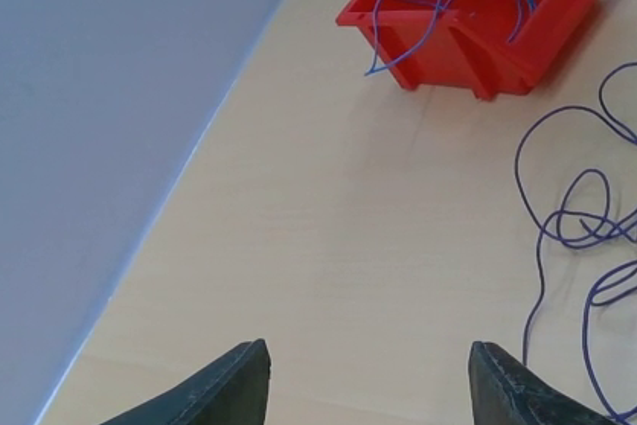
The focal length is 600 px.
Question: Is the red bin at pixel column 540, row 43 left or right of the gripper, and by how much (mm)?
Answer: 105 millimeters right.

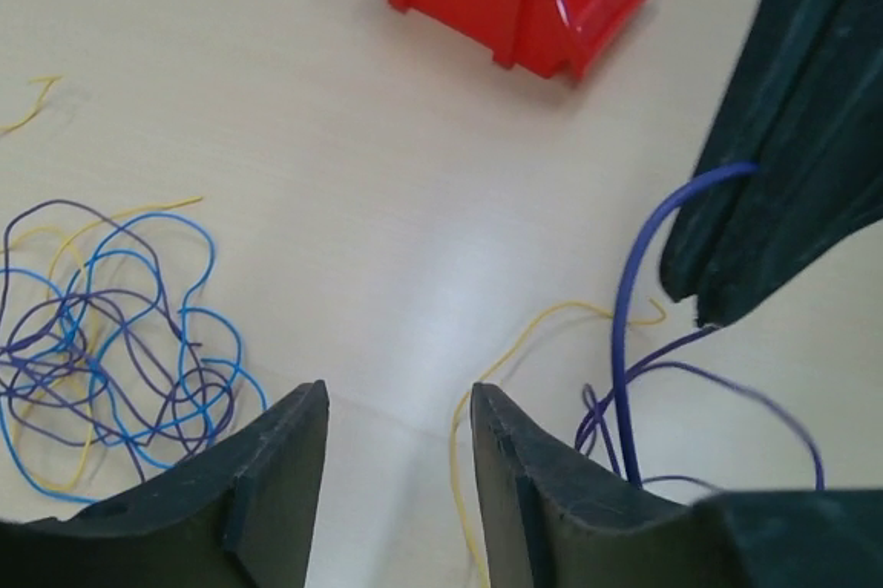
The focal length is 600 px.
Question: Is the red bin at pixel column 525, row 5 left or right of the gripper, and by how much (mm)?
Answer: 68 millimeters right.

